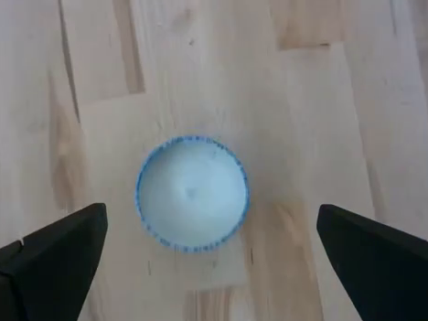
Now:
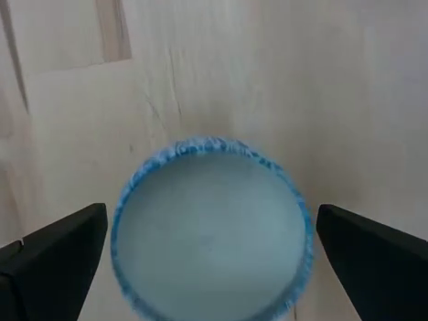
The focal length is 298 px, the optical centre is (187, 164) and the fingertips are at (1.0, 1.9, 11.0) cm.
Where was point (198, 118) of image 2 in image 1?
[186, 127]
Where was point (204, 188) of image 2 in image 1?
[188, 161]
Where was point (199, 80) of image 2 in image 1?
[187, 105]
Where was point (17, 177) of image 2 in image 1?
[71, 167]
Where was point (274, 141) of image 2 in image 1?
[234, 142]
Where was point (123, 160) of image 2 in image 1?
[138, 154]
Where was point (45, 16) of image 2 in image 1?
[93, 66]
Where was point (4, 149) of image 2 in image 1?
[63, 149]
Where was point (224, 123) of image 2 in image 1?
[202, 129]
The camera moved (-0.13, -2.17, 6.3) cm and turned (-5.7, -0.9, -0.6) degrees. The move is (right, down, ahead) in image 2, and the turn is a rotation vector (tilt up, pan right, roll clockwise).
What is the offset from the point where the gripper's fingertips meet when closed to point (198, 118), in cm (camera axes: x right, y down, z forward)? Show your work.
In image 1: (186, 127)
Lens distortion: small
With the camera's turn undone = (186, 127) rotated by (5.7, 0.9, 0.6) degrees = (191, 96)
Shift in y = 96 - 118 = -22 px
Pixels from centre = 96 - 164 = -68 px
Depth = (focal length × move down - pixels from centre × move ahead) / shift = (298 × (-2.17) - (-68) × 6.3) / (-22) = (-646.66 - (-428.4)) / (-22) = -218.26 / (-22) = 9.9 cm
Right of the camera = (x - centre x) × depth / focal length = (198 - 187) × 9.9 / 298 = 0.4 cm
Down from the camera = (y - centre y) × depth / focal length = (118 - 164) × 9.9 / 298 = -1.5 cm
From the fingertips = (right, down, depth) - fingertips = (0.4, -1.5, 9.9) - (1.0, 1.9, 11.0) = (-0.6, -3.4, -1.1) cm
Between the fingers? no
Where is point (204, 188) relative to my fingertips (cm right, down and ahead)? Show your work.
In image 1: (188, 161)
Lens distortion: small
With the camera's turn undone = (188, 161) rotated by (5.7, 0.9, 0.6) degrees = (193, 131)
Shift in y = 131 - 188 = -57 px
Pixels from centre = 131 - 164 = -33 px
Depth = (focal length × move down - pixels from centre × move ahead) / shift = (298 × (-2.17) - (-33) × 6.3) / (-57) = (-646.66 - (-207.9)) / (-57) = -438.76 / (-57) = 7.7 cm
Right of the camera = (x - centre x) × depth / focal length = (204 - 187) × 7.7 / 298 = 0.4 cm
Down from the camera = (y - centre y) × depth / focal length = (188 - 164) × 7.7 / 298 = 0.6 cm
From the fingertips = (right, down, depth) - fingertips = (0.4, 0.6, 7.7) - (1.0, 1.9, 11.0) = (-0.6, -1.3, -3.3) cm
Between the fingers? no
